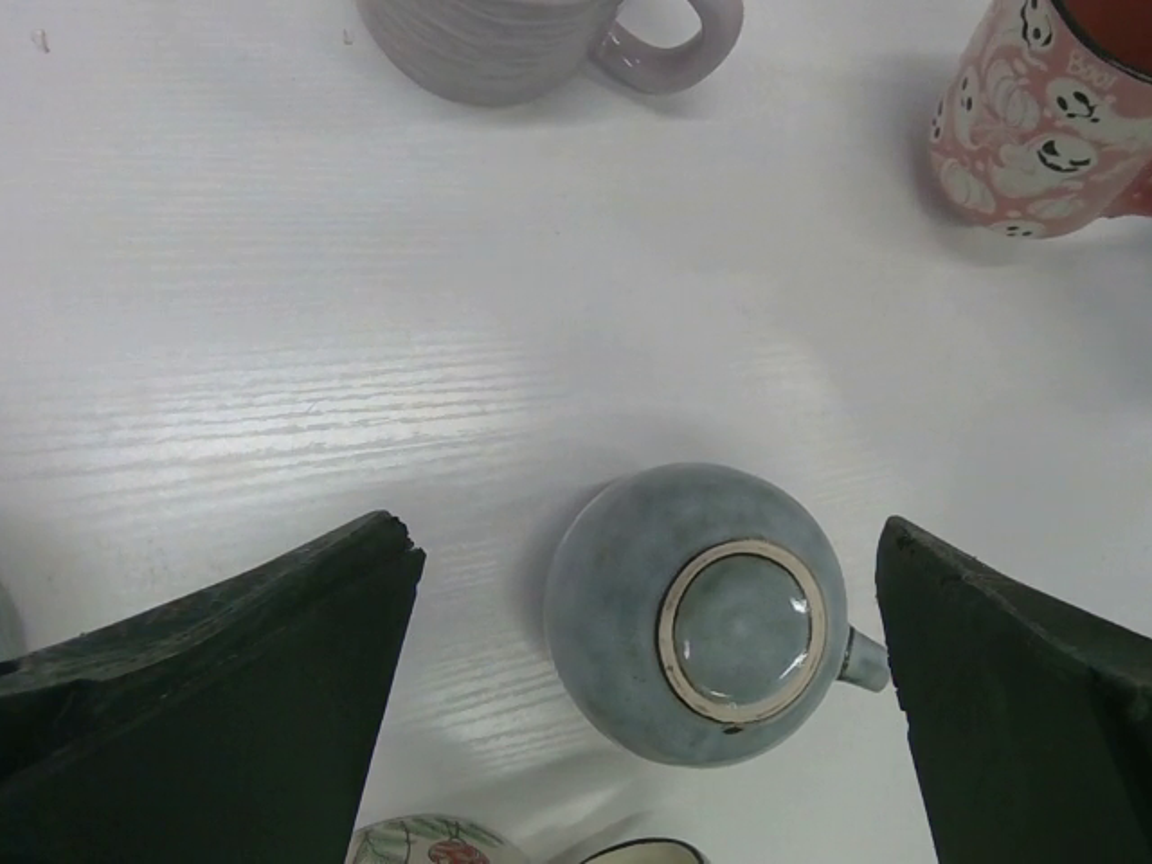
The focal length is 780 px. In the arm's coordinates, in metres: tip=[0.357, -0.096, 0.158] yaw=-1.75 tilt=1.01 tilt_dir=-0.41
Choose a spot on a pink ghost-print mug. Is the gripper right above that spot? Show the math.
Pink ghost-print mug: pixel (1097, 81)
Spot straight below the gripper: (519, 516)
Gap right in the picture ~ 0.154 m
Gap up in the picture ~ 0.134 m
Picture right, in the arm's axes = (cos(yaw), sin(yaw)) = (cos(-1.75), sin(-1.75)) = (-0.178, -0.984)
Picture up, in the arm's axes = (-sin(yaw), cos(yaw)) = (0.984, -0.178)
Move = gap right * picture right + gap up * picture up = 0.154 * (-0.178, -0.984) + 0.134 * (0.984, -0.178) = (0.104, -0.175) m
New position = tip + move = (0.357, -0.096) + (0.104, -0.175) = (0.461, -0.271) m
Length of the move = sqrt(0.104**2 + (-0.175)**2) = 0.204 m
Lined up (within 0.02 m)? 0.204 >= 0.02, so no
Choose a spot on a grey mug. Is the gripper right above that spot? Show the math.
Grey mug: pixel (488, 53)
Spot straight below the gripper: (519, 516)
Gap right in the picture ~ -0.020 m
Gap up in the picture ~ 0.147 m
Picture right, in the arm's axes = (cos(yaw), sin(yaw)) = (cos(-1.75), sin(-1.75)) = (-0.178, -0.984)
Picture up, in the arm's axes = (-sin(yaw), cos(yaw)) = (0.984, -0.178)
Move = gap right * picture right + gap up * picture up = -0.020 * (-0.178, -0.984) + 0.147 * (0.984, -0.178) = (0.148, -0.006) m
New position = tip + move = (0.357, -0.096) + (0.148, -0.006) = (0.505, -0.102) m
Length of the move = sqrt(0.148**2 + (-0.006)**2) = 0.148 m
Lined up (within 0.02 m)? 0.148 >= 0.02, so no
